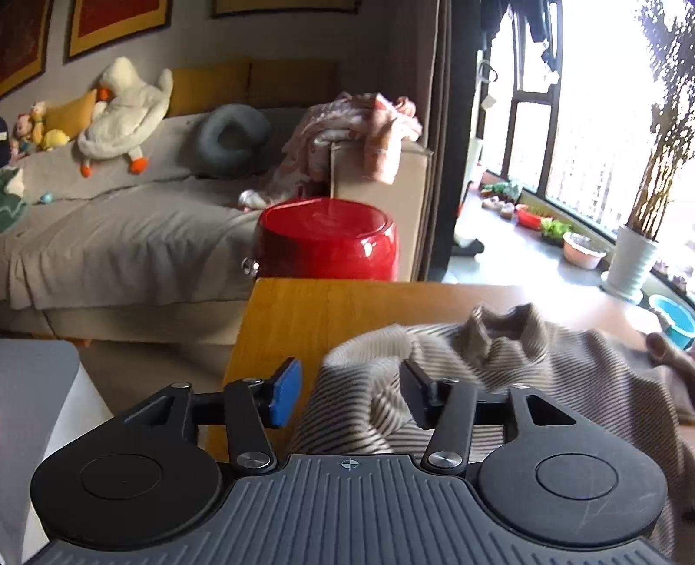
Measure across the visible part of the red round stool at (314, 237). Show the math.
Actual size ~ 23.1 cm
Edges: (255, 236), (397, 240)
Size in the image = sqrt((397 - 255)**2 + (240 - 236)**2) = 142 px
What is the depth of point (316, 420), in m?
0.160
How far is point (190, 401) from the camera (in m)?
0.085
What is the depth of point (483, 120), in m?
3.416
